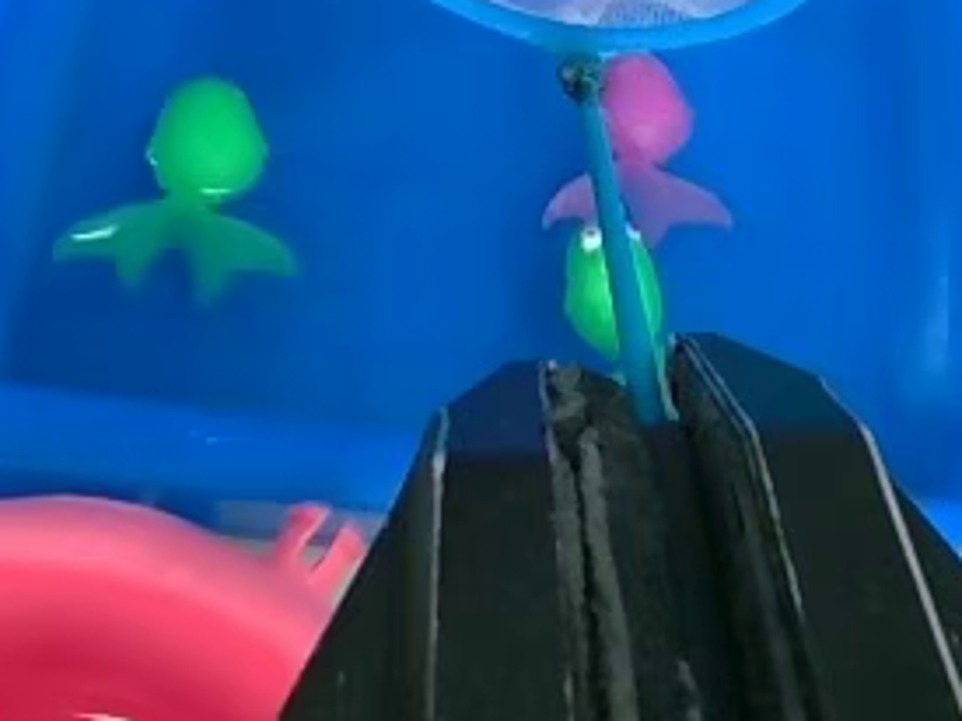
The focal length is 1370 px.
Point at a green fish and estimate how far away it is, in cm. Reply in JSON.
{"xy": [211, 152], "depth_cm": 21.3}
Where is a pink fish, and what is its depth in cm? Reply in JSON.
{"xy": [645, 110], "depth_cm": 24.0}
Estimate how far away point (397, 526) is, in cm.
7.1
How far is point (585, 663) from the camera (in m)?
0.063
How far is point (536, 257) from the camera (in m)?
0.240
